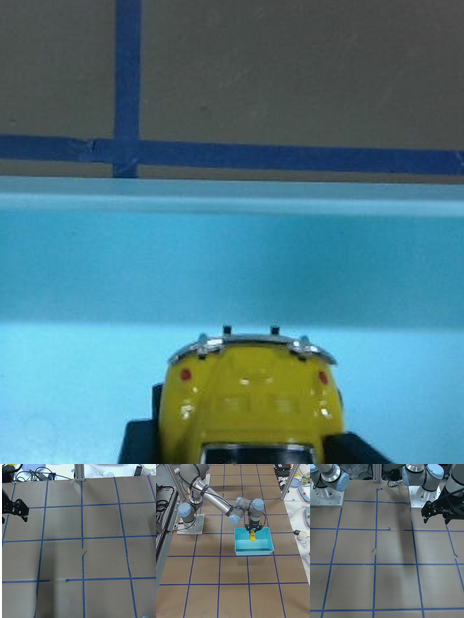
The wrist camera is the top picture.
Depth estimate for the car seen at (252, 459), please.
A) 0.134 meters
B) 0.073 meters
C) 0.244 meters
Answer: A
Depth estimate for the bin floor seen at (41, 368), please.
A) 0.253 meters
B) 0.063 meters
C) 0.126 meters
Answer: A
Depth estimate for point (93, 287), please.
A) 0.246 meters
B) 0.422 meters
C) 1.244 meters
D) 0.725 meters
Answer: A
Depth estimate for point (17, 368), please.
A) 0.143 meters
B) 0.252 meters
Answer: B
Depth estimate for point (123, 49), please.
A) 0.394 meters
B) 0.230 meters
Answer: B
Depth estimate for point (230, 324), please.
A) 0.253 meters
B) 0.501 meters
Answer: A
